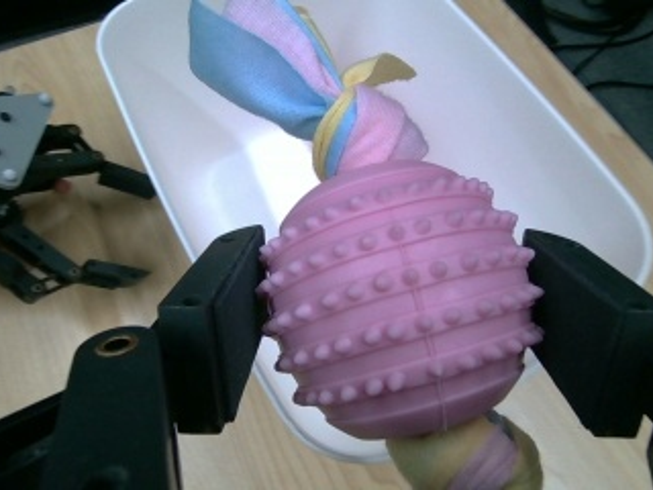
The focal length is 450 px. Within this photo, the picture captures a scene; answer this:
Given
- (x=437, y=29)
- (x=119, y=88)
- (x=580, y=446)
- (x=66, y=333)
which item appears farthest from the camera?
(x=66, y=333)

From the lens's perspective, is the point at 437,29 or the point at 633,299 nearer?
the point at 633,299

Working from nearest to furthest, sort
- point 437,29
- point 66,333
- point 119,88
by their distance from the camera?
point 119,88, point 437,29, point 66,333

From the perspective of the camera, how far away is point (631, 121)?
1220mm

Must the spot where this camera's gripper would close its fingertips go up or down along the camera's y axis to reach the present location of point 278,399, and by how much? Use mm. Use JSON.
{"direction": "down", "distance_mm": 50}

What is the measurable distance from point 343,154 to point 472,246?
36 mm

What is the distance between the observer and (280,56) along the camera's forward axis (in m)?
0.099

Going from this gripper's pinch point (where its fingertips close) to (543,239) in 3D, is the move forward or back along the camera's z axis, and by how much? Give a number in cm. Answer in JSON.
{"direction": "back", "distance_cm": 1.9}

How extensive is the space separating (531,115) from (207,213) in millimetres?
234

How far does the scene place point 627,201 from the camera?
19.0cm

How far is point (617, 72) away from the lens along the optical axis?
1294mm

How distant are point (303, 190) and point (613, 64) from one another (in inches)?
55.68

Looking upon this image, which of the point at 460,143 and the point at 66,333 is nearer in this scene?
the point at 460,143

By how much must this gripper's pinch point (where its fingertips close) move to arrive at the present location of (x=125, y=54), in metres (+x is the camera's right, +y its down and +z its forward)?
(-0.123, -0.108, 0.131)

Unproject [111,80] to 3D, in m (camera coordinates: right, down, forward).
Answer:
(-0.101, -0.078, 0.216)

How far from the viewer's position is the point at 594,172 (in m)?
0.200

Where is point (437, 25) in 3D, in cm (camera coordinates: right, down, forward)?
(6.4, -12.6, 25.0)

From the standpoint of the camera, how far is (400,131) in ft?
0.323

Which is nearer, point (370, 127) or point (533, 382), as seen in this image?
point (370, 127)

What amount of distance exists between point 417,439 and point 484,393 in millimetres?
15

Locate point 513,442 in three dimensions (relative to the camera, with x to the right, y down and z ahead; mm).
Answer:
(35, 36, 80)

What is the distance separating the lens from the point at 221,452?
287mm

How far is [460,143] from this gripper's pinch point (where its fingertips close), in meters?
0.203

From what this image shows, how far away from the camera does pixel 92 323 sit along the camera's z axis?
1.051ft

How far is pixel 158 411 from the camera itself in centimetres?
5.6

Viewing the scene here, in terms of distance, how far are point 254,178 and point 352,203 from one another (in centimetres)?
29.1

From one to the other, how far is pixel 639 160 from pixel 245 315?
0.422 m
